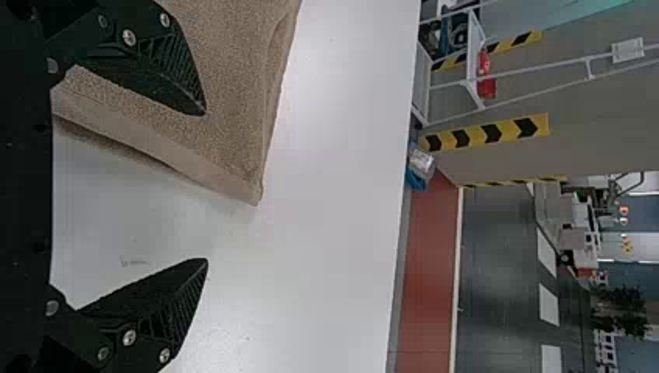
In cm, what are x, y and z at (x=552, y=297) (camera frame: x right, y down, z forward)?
(421.4, 217.8, 646.5)

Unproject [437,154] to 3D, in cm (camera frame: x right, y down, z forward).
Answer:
(72.9, -21.6, 238.8)

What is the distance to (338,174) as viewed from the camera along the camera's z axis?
1.240ft

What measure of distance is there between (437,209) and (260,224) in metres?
2.494

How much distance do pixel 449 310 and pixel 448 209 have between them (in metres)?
0.804

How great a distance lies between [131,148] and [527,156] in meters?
2.427

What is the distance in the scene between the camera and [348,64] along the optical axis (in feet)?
1.357

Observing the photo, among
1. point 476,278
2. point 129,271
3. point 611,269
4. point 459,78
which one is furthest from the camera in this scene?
point 611,269

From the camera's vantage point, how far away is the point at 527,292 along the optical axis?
4.855 metres

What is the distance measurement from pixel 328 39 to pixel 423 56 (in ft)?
7.402

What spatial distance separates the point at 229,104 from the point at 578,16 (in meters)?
2.519

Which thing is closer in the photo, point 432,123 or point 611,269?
point 432,123

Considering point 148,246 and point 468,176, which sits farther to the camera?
point 468,176

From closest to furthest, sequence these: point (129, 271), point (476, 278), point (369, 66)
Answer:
point (129, 271), point (369, 66), point (476, 278)

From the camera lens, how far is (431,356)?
2.345 meters

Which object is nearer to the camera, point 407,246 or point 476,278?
point 407,246

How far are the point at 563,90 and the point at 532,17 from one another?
609 millimetres

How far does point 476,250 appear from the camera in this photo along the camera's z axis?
3.265 m

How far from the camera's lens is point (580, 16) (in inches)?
78.52

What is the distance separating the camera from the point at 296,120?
334 mm

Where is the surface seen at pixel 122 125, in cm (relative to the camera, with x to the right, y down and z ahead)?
(-12.4, -3.5, 19.6)

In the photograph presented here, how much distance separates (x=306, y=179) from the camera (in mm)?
340

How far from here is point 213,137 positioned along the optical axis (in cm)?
24.8
